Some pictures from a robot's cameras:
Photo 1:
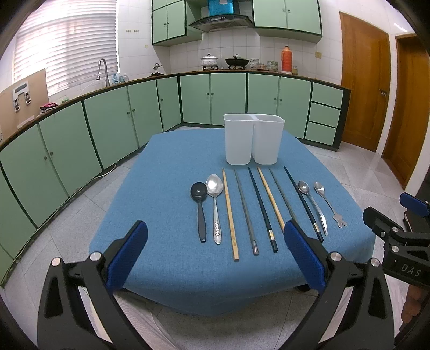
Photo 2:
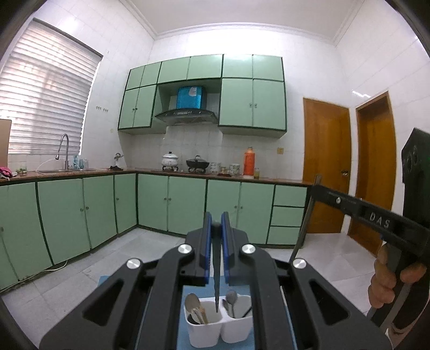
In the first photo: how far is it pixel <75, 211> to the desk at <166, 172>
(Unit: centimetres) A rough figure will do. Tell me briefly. ~114 cm
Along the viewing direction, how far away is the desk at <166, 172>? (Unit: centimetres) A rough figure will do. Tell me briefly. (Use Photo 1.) Estimated at 41 cm.
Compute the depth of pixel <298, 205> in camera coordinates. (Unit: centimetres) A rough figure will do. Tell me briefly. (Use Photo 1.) Close to 30 cm.
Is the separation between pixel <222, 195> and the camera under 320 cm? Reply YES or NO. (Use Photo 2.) YES
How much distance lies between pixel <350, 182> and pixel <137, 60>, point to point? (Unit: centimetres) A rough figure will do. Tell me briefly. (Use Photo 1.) Roughly 294 cm in a straight line.
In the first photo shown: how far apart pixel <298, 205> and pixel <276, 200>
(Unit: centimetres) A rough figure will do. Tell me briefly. Somewhere around 5 cm.
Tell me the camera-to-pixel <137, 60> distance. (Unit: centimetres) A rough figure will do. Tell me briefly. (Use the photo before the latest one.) Maybe 172 cm.
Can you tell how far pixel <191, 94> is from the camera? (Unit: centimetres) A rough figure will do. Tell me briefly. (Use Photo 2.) Approximately 203 cm.
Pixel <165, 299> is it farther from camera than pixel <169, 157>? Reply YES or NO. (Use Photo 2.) NO
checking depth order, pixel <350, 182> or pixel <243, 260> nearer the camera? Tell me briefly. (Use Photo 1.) I'd say pixel <243, 260>.
